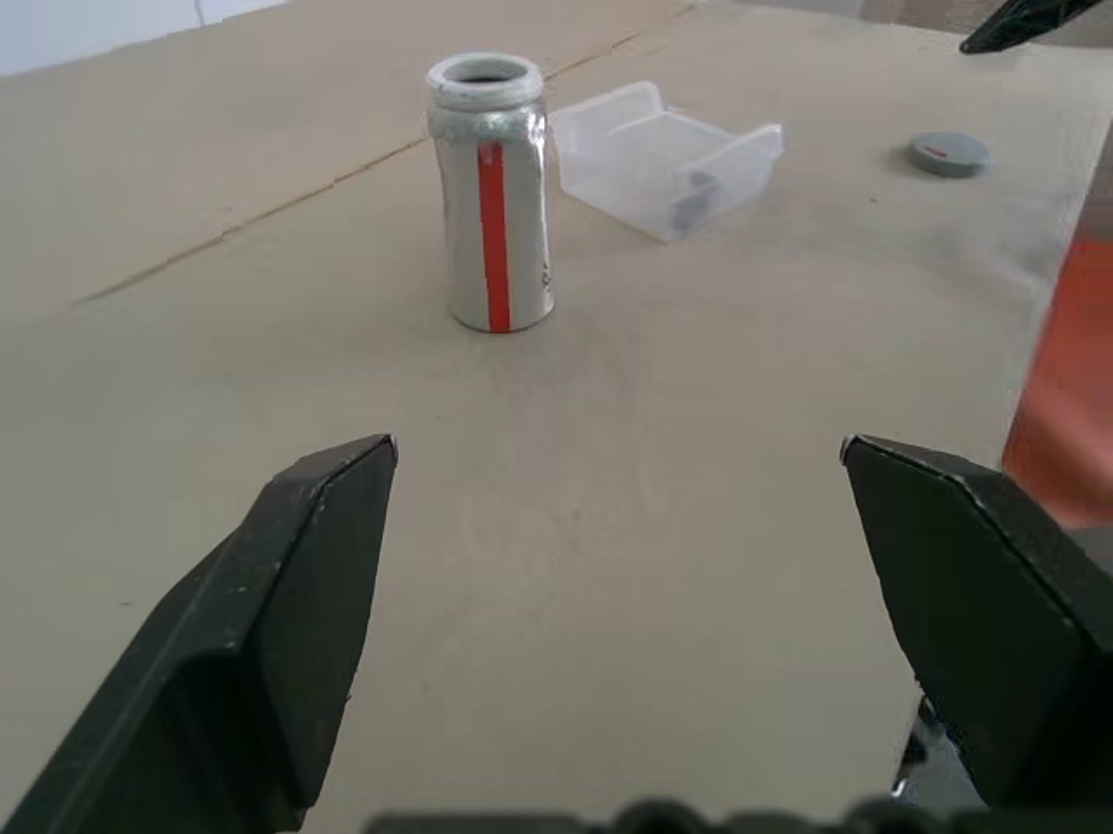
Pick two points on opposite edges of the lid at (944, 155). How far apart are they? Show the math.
Real size ≈ 5.1 cm
Opposite edges: (906, 155), (988, 155)
Apparent size = 988 - 906 = 82 px
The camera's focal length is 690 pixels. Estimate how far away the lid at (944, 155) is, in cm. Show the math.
Distance = focal length × real size / apparent size = 690 × 5.1 / 82 = 42.9 cm
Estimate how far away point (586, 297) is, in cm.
31.9
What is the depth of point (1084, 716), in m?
0.061
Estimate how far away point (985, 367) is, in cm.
29.3
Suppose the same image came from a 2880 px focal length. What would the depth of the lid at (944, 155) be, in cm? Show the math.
Distance = focal length × real size / apparent size = 2880 × 5.1 / 82 = 179.1 cm
